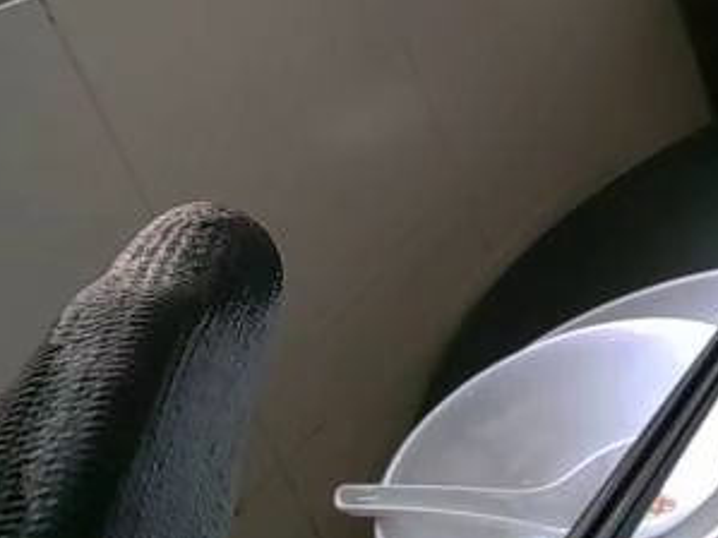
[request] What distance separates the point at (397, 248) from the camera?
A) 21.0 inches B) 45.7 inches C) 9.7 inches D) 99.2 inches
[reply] A) 21.0 inches
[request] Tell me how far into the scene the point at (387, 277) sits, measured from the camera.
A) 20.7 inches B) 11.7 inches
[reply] A) 20.7 inches
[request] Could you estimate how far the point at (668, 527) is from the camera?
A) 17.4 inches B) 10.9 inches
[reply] B) 10.9 inches
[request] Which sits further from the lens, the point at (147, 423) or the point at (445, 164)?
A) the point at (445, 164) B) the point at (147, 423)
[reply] A) the point at (445, 164)
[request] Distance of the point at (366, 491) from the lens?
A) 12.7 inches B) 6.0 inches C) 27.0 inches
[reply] A) 12.7 inches
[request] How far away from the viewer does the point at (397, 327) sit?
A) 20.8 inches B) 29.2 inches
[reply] A) 20.8 inches
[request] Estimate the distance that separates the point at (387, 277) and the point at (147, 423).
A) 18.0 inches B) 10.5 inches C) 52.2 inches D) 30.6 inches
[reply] A) 18.0 inches
